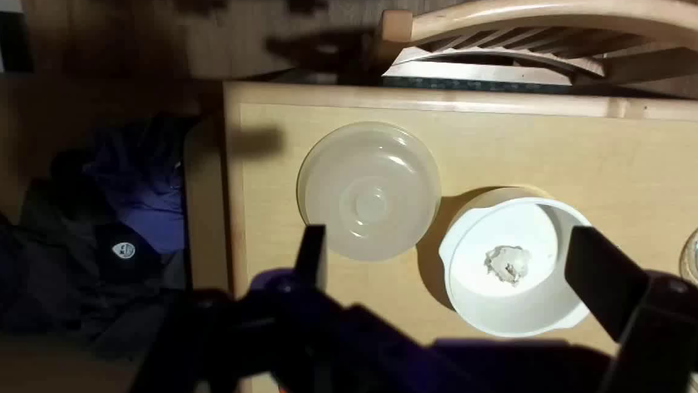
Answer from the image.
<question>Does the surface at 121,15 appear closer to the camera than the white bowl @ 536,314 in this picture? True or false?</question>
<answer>False.</answer>
